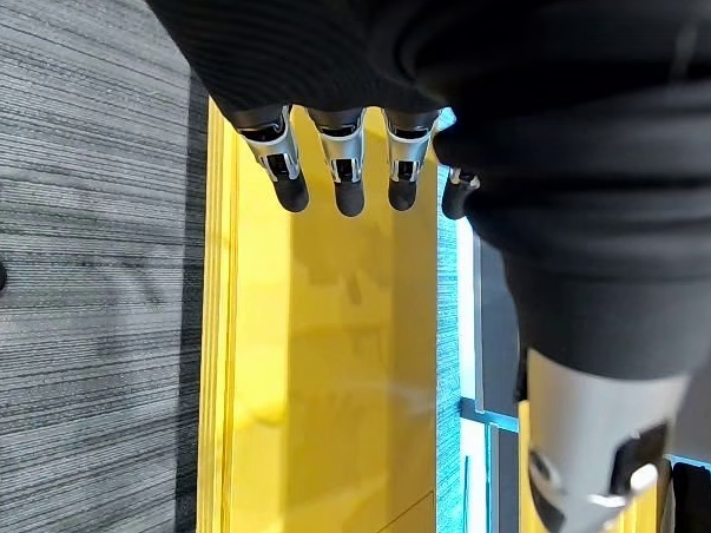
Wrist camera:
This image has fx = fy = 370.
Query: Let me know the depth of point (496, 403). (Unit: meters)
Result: 0.938m
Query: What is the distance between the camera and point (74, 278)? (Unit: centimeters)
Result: 42.8cm
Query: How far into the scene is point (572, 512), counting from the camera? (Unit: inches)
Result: 3.0in
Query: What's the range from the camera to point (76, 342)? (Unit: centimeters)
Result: 42.0cm
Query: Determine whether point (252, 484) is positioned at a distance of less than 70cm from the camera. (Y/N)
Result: Y
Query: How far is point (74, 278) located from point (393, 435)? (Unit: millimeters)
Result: 450mm
